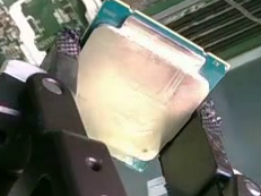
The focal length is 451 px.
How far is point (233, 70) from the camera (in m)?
0.34
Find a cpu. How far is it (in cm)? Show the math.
Position in the image: (143, 88)
Edge pixels: (78, 54), (188, 120)
Size in pixels = √((188 − 78)² + (120 − 54)²) = 128 px
Actual size ≈ 4.2 cm
Distance from the camera = focal length × actual size / size in pixels = 451 × 4.2 / 128 = 14.8 cm
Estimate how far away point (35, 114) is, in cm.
10.0
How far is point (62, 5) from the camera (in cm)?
32.4
